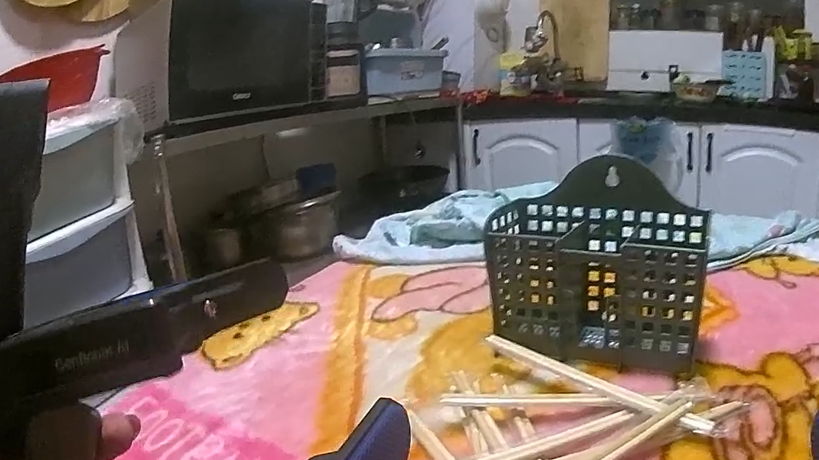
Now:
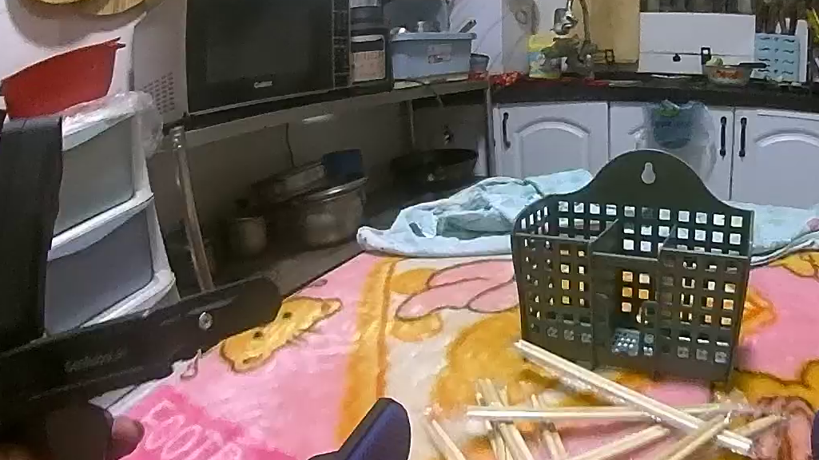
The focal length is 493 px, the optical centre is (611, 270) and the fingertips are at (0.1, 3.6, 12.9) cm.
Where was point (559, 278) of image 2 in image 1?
[529, 276]
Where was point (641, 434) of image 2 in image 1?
[607, 418]
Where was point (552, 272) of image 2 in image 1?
[522, 270]
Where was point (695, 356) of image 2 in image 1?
[658, 348]
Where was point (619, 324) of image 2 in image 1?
[586, 322]
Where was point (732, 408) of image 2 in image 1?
[694, 394]
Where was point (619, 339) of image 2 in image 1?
[586, 335]
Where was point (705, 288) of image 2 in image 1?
[668, 284]
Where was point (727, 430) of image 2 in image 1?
[690, 413]
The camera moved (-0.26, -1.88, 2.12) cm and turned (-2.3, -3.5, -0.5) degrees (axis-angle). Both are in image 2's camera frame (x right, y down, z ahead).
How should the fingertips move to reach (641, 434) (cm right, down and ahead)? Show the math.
Match in image 1: (607, 418)
Lens distortion: too large to triangulate
Depth by eye ≈ 30.8 cm
Right of the camera ≈ 2.0 cm
Down from the camera ≈ 10.7 cm
Offset = (right, down, depth) - fingertips = (2.0, 10.7, 30.8) - (0.1, 3.6, 12.9) = (1.9, 7.1, 17.9) cm
Between the fingers? no
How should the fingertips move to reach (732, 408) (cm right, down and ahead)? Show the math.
Match in image 1: (694, 394)
Lens distortion: too large to triangulate
Depth by eye ≈ 33.1 cm
Right of the camera ≈ 8.6 cm
Down from the camera ≈ 9.8 cm
Offset = (right, down, depth) - fingertips = (8.6, 9.8, 33.1) - (0.1, 3.6, 12.9) = (8.5, 6.2, 20.2) cm
Between the fingers? no
